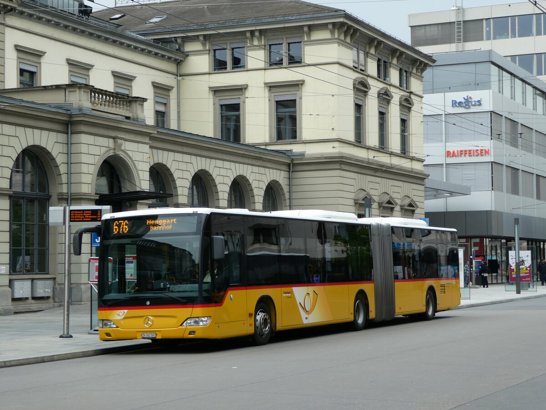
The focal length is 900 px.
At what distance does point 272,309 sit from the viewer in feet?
61.5

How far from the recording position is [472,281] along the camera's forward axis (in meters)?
58.7

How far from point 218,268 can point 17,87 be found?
1664cm

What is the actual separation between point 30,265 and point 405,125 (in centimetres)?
2802

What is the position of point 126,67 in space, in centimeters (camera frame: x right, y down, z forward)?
(-654, -612, 3997)

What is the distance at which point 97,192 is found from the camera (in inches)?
1172

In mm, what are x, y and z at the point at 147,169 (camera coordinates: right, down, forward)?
(-4349, -1223, 31094)

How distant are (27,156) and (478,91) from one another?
40282 millimetres

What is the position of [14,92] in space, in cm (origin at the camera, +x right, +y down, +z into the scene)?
(-823, -357, 2856)

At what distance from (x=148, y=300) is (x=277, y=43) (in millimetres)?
28148

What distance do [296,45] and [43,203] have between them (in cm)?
1875

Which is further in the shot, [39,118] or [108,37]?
[108,37]

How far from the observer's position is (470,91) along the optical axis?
61.1 meters

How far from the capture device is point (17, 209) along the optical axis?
27016 millimetres

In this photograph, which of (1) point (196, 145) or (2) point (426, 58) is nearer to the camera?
(1) point (196, 145)

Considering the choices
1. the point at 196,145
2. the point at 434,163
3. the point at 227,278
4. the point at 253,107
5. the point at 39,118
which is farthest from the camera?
the point at 434,163

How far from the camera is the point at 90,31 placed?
37125mm

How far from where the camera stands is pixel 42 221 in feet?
92.0

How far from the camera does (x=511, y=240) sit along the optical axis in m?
64.6

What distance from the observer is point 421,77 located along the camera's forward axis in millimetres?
51938

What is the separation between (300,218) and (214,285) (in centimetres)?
392

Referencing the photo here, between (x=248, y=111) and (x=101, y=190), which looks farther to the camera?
(x=248, y=111)

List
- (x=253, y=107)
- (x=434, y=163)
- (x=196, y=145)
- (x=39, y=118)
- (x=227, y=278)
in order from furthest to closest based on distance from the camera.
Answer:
(x=434, y=163)
(x=253, y=107)
(x=196, y=145)
(x=39, y=118)
(x=227, y=278)
